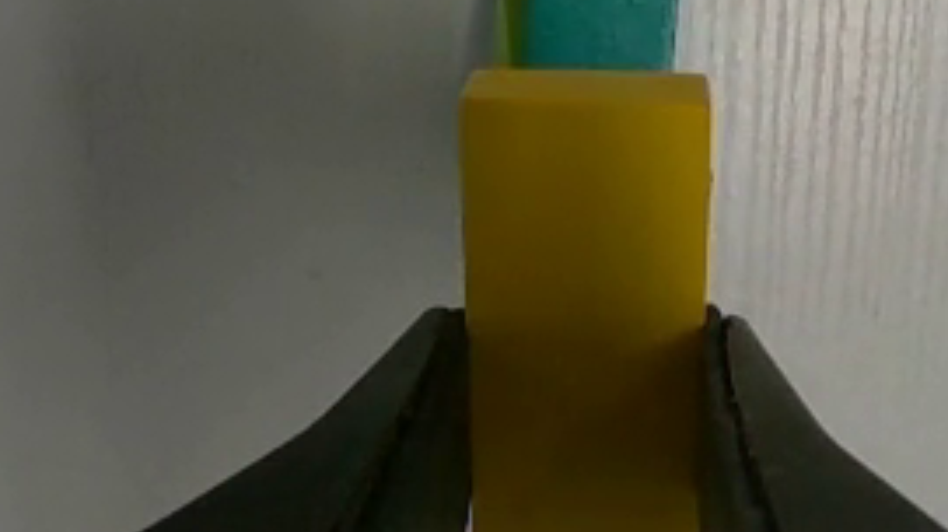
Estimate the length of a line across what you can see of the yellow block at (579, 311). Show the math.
True size: about 2.5 cm
Endpoints: (467, 311), (704, 311)
Apparent size = 704 - 467 = 237 px
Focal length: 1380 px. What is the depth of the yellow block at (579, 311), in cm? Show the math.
Depth = focal length * true size / apparent size = 1380 * 2.5 / 237 = 14.6 cm
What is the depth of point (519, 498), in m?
0.15
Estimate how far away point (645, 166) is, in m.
0.14
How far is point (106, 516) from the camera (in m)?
0.28
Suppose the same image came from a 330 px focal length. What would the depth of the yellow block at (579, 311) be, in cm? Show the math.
Depth = focal length * true size / apparent size = 330 * 2.5 / 237 = 3.5 cm
